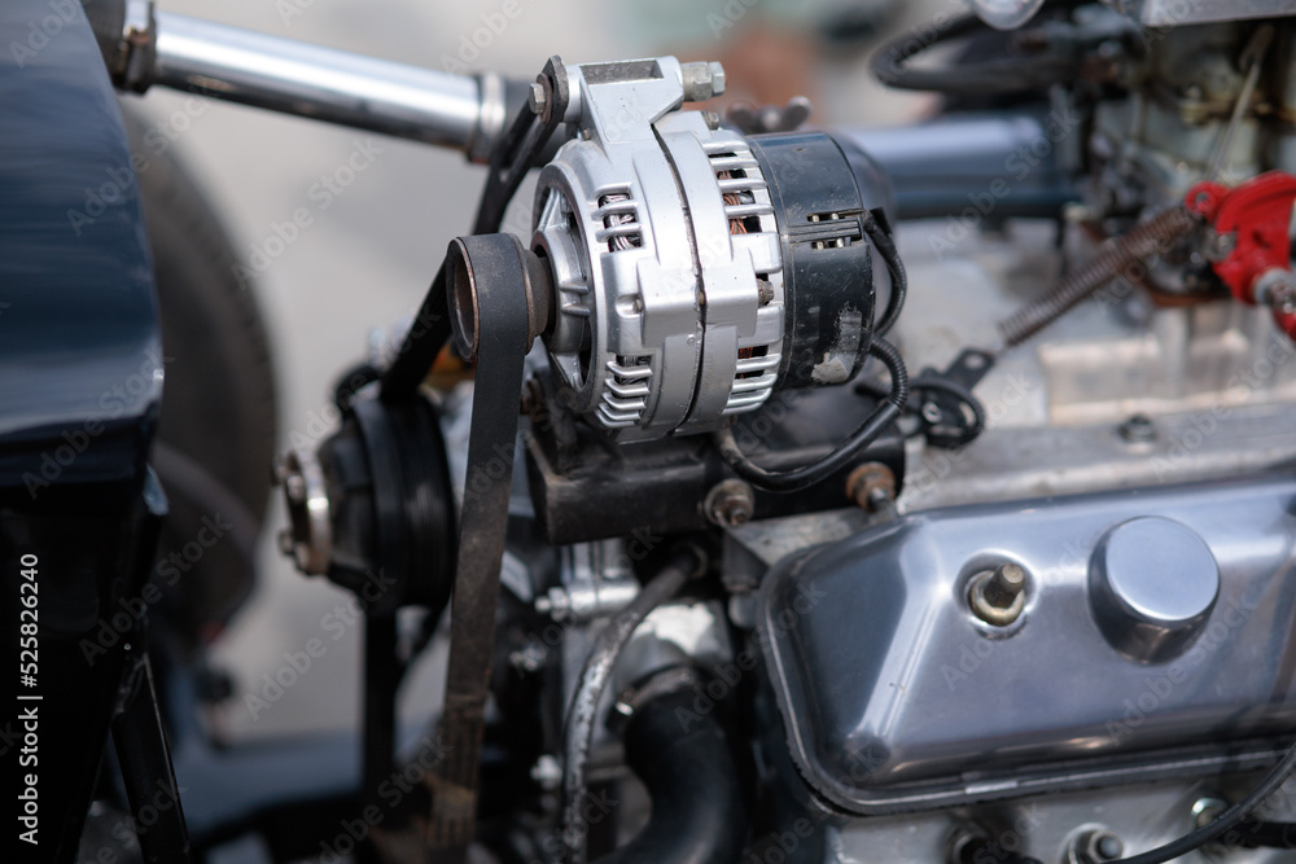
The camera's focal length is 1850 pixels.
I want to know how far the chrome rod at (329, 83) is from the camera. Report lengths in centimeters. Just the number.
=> 100.3
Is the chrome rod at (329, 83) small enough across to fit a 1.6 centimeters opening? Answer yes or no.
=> No
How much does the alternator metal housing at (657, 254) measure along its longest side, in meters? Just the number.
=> 0.160
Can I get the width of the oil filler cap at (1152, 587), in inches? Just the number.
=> 2.3
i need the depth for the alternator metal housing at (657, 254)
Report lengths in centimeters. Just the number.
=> 77.9
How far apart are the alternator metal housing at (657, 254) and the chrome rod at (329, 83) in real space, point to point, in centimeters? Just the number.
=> 30.7
